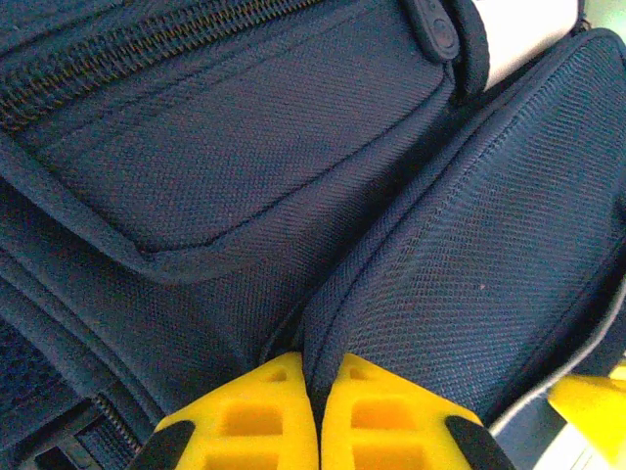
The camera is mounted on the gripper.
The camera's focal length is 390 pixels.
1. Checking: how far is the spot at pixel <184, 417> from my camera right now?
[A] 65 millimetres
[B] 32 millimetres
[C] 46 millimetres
[A] 65 millimetres
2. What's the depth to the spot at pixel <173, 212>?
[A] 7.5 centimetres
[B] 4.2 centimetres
[A] 7.5 centimetres
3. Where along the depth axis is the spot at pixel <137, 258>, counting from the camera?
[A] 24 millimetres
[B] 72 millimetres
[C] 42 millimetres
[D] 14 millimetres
[B] 72 millimetres
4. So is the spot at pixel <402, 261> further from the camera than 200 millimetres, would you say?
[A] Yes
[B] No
[B] No
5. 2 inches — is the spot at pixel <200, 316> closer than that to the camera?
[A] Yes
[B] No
[B] No
